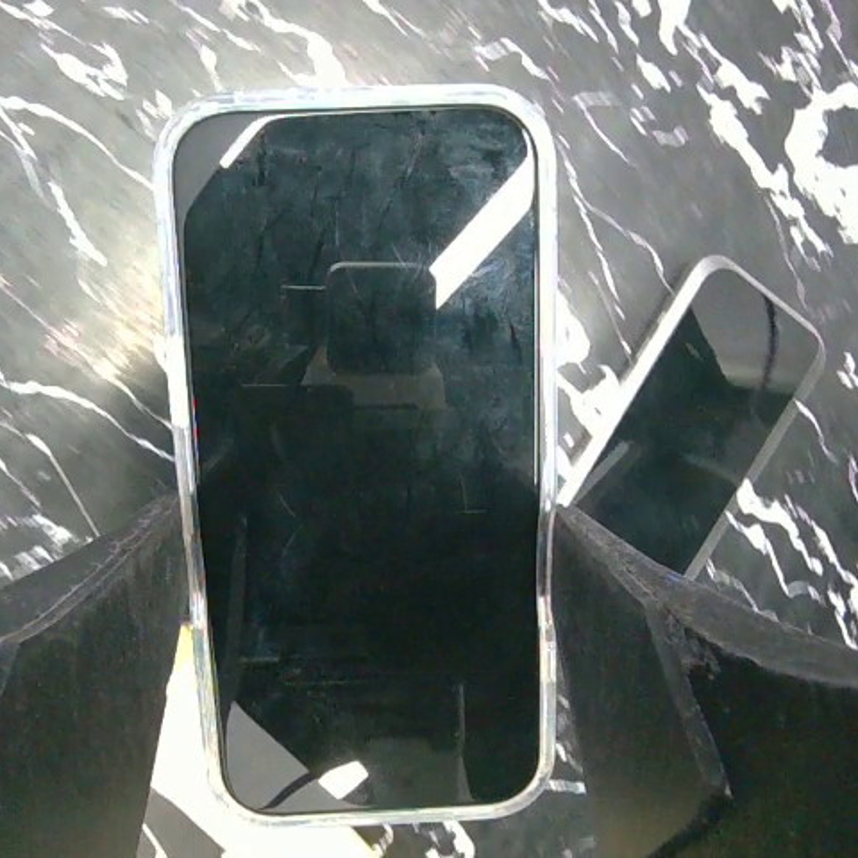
Measure longest side of the phone at pixel 360,236.
Looks like 14.9 cm.
How much is the width of the phone at pixel 360,236?
About 7.5 cm.
